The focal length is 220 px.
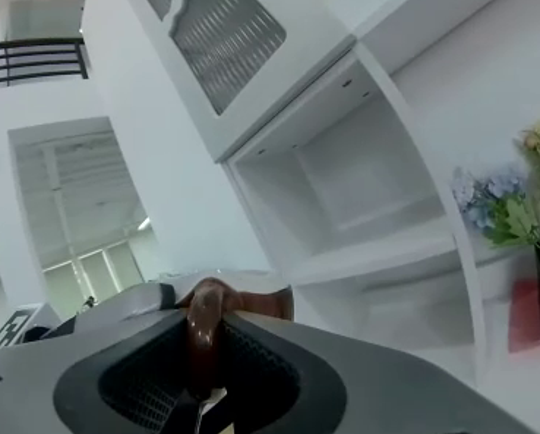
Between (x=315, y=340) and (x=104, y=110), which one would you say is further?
(x=104, y=110)

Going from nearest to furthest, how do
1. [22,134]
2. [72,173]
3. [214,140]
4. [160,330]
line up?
[160,330] < [214,140] < [22,134] < [72,173]

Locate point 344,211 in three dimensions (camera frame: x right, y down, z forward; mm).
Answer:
(185, -11, 557)

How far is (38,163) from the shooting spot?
132.3cm

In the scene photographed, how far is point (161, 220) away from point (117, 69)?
3.512ft

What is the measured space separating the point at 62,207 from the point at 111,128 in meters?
1.86

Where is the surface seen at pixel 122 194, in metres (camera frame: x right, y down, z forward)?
(-2.465, -0.362, 3.170)

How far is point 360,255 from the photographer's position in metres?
0.35

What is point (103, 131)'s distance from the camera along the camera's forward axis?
4.665 feet

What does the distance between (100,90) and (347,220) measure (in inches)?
80.62

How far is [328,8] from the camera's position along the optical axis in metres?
0.20

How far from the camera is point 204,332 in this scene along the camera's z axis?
91 millimetres

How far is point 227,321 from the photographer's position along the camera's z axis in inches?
3.70

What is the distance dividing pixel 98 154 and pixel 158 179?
1607 millimetres

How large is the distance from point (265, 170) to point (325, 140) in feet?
0.60

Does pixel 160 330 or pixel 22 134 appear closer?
pixel 160 330

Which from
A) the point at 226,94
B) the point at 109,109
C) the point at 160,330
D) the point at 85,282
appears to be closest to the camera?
the point at 160,330

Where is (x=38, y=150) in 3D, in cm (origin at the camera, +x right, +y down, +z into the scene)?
(-196.2, -56.4, 120.3)

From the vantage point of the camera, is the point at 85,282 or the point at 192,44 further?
the point at 85,282

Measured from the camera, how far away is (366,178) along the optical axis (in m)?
0.50

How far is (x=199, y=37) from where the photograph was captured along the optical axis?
32.5cm

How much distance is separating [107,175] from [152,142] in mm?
2084

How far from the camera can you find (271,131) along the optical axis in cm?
33.3
